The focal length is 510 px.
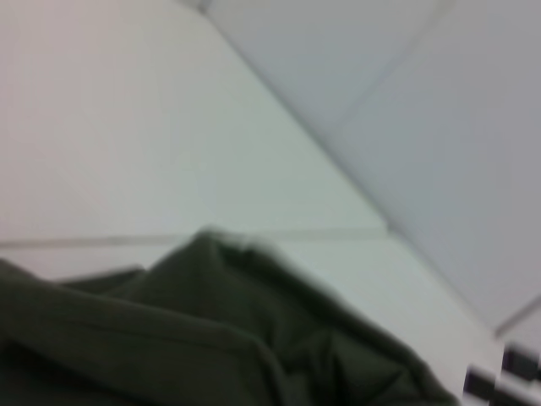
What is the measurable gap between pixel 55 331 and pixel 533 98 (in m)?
0.59

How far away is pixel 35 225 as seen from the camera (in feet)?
1.07

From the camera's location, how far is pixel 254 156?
1.981 ft

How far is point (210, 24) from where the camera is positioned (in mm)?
898

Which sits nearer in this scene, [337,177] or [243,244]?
[243,244]

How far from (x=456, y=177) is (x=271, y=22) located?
395 mm

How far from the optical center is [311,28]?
0.81 m

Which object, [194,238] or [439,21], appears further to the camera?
[439,21]

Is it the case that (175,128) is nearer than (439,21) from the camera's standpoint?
Yes

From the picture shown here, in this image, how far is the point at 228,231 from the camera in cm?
45.4

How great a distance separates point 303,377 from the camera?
35.0cm

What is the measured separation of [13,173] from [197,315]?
155mm

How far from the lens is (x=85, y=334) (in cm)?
27.7

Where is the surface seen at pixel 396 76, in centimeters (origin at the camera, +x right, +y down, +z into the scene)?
(18.6, -18.3, 72.9)

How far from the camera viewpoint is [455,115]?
68.3 centimetres

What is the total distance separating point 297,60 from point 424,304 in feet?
1.42

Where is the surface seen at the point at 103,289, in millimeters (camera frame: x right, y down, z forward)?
(-99, 51, 318)

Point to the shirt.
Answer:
(211, 338)

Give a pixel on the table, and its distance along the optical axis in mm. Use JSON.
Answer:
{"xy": [128, 128], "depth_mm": 478}
